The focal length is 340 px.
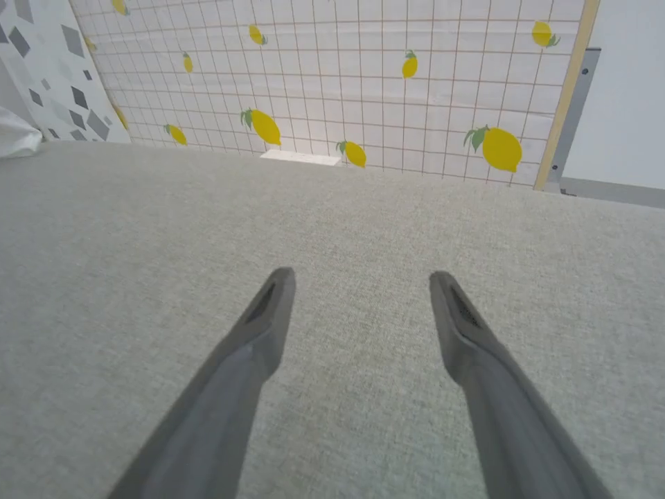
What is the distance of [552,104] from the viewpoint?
610mm

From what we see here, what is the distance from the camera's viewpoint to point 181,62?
917mm

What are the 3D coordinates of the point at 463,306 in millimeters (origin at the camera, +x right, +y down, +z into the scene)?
(35, 15, 91)

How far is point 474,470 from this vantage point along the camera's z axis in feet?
0.347

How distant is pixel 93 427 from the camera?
0.131m

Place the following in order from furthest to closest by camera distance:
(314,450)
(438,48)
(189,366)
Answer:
(438,48) → (189,366) → (314,450)

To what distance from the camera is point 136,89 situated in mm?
1040

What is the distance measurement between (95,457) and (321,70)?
805mm

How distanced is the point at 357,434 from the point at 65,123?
162.1cm

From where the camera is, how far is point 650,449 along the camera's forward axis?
0.104m

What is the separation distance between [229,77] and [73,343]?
2.876 ft

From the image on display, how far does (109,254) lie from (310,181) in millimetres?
154

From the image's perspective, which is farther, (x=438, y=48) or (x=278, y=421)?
(x=438, y=48)

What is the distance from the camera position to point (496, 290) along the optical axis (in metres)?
0.168

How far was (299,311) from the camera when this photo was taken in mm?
168

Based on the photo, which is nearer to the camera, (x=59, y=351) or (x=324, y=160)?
(x=59, y=351)

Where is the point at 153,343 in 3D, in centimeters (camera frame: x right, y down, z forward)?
(-8.2, 4.3, 16.0)

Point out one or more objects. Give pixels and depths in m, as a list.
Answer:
- lemon-patterned tiled wall (391, 68): 0.701 m
